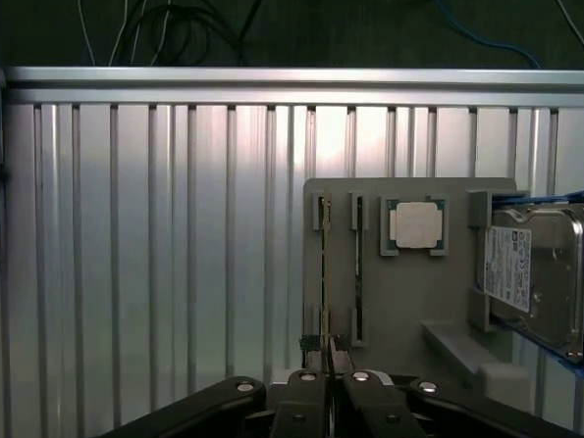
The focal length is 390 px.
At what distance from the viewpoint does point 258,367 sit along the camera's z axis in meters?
0.39

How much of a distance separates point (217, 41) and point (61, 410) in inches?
44.59

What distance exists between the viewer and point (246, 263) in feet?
1.29

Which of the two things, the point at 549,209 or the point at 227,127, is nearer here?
the point at 549,209

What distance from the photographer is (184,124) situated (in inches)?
15.51

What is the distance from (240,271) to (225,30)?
1078 millimetres

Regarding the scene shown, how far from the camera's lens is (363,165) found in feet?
1.26

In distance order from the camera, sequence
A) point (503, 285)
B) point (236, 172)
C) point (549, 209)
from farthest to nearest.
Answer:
point (236, 172)
point (503, 285)
point (549, 209)

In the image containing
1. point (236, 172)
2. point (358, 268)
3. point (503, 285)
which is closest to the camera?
point (503, 285)

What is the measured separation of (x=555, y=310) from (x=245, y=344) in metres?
0.27

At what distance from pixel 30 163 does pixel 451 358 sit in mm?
443

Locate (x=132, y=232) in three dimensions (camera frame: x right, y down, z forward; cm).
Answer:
(-16.3, 1.4, 39.8)

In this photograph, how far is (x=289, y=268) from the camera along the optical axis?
0.39m

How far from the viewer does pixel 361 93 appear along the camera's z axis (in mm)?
385

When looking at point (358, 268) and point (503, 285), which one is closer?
point (503, 285)

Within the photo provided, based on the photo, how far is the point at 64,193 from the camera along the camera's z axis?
0.40 metres

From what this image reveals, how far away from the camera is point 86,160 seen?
40.0cm

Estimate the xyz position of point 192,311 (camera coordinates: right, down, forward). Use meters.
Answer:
(-0.102, 0.095, 0.397)

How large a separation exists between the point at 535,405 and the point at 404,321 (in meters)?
0.17

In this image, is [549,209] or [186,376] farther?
[186,376]

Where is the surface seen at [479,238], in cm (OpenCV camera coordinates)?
(17.8, 1.9, 36.2)

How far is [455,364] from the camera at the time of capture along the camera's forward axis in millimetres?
293

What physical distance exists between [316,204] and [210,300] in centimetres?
14.8
